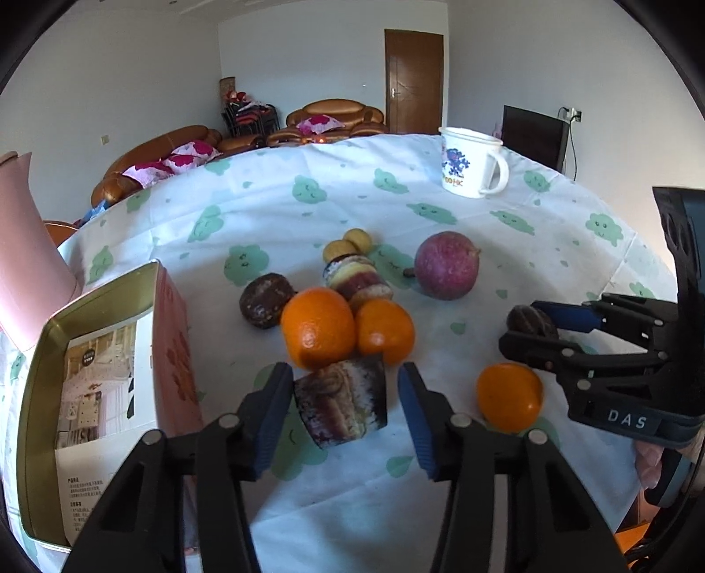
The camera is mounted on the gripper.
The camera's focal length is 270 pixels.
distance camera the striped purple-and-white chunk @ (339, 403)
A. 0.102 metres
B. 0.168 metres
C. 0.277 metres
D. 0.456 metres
A

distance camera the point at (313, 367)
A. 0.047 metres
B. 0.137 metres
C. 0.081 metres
B

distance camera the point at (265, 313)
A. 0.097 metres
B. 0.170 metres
B

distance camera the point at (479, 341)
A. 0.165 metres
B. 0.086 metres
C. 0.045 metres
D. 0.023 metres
A

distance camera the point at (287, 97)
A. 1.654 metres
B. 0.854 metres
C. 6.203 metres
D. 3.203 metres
D

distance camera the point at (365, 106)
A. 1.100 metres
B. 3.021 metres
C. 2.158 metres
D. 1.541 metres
B

